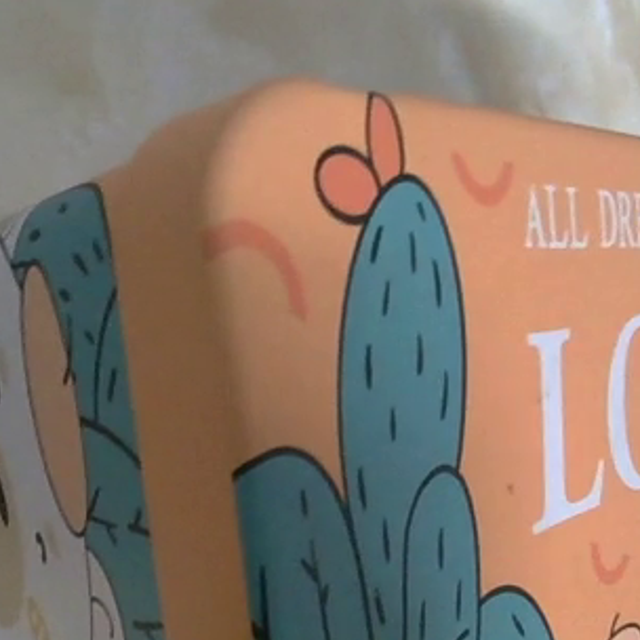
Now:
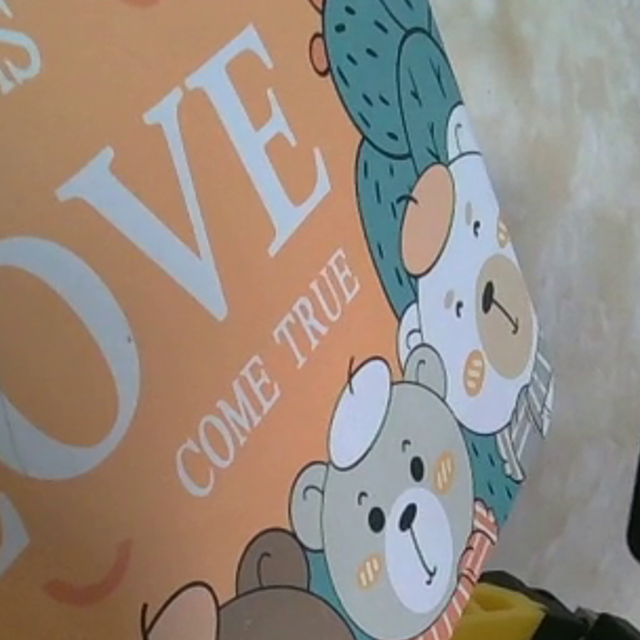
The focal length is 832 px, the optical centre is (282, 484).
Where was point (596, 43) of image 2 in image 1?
out of view
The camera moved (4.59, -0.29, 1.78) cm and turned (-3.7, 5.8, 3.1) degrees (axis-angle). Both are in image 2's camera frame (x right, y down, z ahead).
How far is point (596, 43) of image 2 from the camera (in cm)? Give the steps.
Match in image 1: out of view, so can't triangulate
Estimated depth ≈ 37.2 cm
